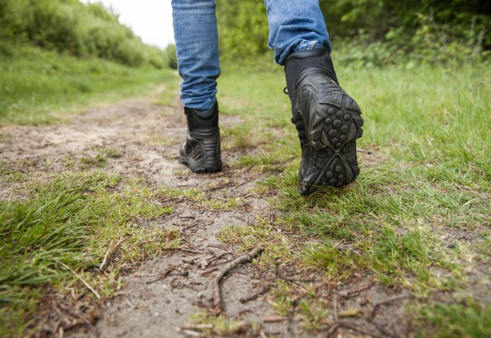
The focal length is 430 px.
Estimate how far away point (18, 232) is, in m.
0.76
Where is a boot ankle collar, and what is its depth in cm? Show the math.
Pixel: (308, 54)
Edges: (286, 57), (328, 50)
Size in pixels = sqrt((328 - 286)**2 + (57 - 50)**2) = 43 px
Actual size ~ 8.8 cm
Depth = focal length * actual size / size in pixels = 430 * 8.8 / 43 = 88.0 cm
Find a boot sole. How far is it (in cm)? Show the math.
Pixel: (334, 140)
Edges: (327, 185), (340, 89)
Size in pixels = sqrt((340 - 327)**2 + (185 - 89)**2) = 97 px
Actual size ~ 18.6 cm
Depth = focal length * actual size / size in pixels = 430 * 18.6 / 97 = 82.5 cm
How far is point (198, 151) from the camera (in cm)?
121.6
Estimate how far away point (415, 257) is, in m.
0.71
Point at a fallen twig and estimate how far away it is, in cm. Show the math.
Pixel: (228, 269)
Edges: (215, 308), (256, 246)
Size in pixels = sqrt((256 - 215)**2 + (308 - 246)**2) = 74 px
Actual size ~ 13.0 cm
Depth = focal length * actual size / size in pixels = 430 * 13.0 / 74 = 75.5 cm
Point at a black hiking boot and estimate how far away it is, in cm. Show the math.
Pixel: (323, 121)
Edges: (310, 50), (334, 185)
Size in pixels = sqrt((334 - 310)**2 + (185 - 50)**2) = 137 px
Actual size ~ 27.4 cm
Depth = focal length * actual size / size in pixels = 430 * 27.4 / 137 = 86.0 cm
